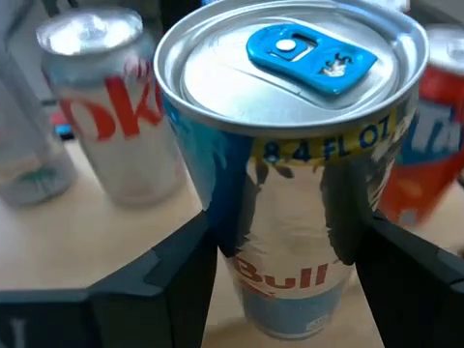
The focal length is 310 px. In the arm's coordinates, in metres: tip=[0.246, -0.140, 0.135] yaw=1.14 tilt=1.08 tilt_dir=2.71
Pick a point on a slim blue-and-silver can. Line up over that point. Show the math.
Slim blue-and-silver can: pixel (292, 145)
Where the gripper would land: (292, 225)
Gap right in the image ≈ -0.005 m
Gap up in the image ≈ -0.018 m (as if seen from straight overhead; perspective puts the point's pixel above the landing spot)
Image right, in the arm's axes = (cos(yaw), sin(yaw)) = (cos(1.14), sin(1.14)) = (0.418, 0.909)
Image up, in the arm's axes = (-sin(yaw), cos(yaw)) = (-0.909, 0.418)
Move = gap right × image right + gap up × image up = -0.005 × (0.418, 0.909) + (-0.018) × (-0.909, 0.418) = (0.014, -0.012) m
New position = tip + move = (0.246, -0.140) + (0.014, -0.012) = (0.260, -0.152) m
Distance to move = √(0.014² + (-0.012)²) = 0.018 m
Lined up before moving (within 0.02 m)? 0.018 < 0.02, so yes
